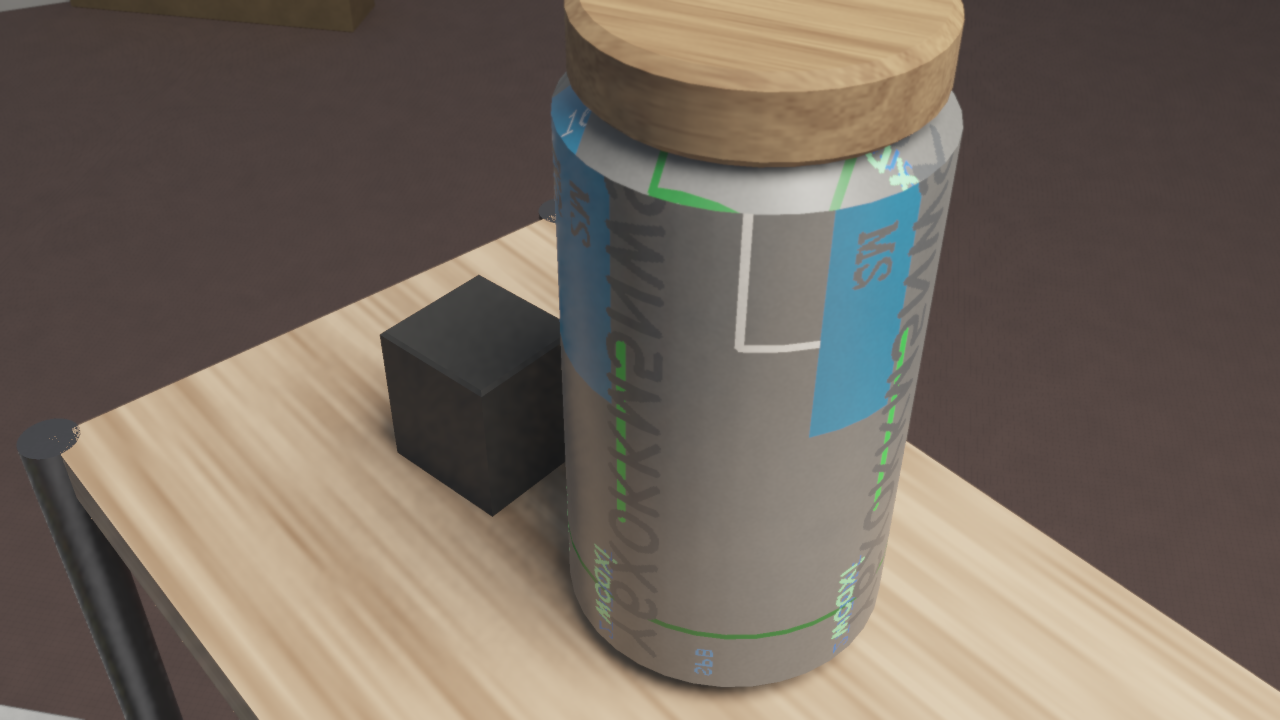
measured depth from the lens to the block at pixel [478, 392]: 0.277 metres
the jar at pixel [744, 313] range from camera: 0.199 metres
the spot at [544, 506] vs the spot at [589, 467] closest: The spot at [589, 467]
